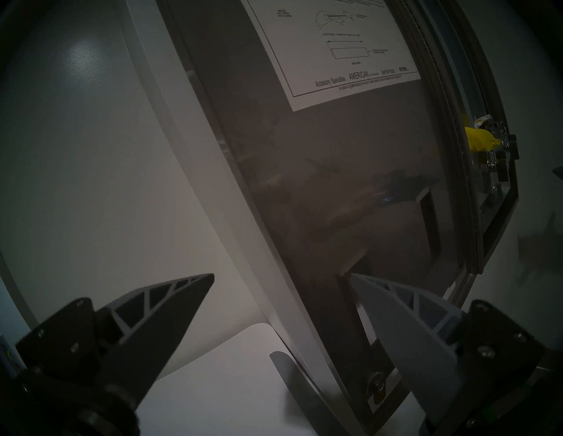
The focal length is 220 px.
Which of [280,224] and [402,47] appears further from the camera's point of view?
[402,47]

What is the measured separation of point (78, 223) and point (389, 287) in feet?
1.626

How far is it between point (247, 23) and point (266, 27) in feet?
0.045

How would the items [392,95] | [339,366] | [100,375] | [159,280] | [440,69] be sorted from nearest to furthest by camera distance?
[100,375], [339,366], [392,95], [440,69], [159,280]

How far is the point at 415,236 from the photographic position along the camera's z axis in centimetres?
20.5

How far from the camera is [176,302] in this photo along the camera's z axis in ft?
0.264

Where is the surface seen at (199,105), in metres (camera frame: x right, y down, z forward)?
(-0.042, -0.058, 0.103)

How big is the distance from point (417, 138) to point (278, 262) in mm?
201

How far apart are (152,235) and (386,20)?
0.491 m

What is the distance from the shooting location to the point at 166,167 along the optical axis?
0.407 m

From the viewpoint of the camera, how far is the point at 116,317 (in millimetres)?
61

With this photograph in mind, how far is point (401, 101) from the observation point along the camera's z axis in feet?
0.638

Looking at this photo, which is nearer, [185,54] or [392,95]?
[185,54]

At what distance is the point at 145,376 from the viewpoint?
0.200ft

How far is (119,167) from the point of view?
1.215 feet

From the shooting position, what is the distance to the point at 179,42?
0.311 feet

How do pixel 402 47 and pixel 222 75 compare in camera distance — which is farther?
pixel 402 47

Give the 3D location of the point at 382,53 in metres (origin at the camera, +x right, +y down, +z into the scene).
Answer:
(0.098, -0.161, 0.181)

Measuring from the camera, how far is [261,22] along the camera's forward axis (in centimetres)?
11.8

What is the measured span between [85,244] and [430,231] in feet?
1.796

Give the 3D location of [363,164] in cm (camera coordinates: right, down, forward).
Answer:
(6.5, -4.2, 16.4)

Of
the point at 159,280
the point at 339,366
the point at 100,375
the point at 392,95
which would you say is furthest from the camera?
the point at 159,280

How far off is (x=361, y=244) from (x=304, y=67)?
135mm
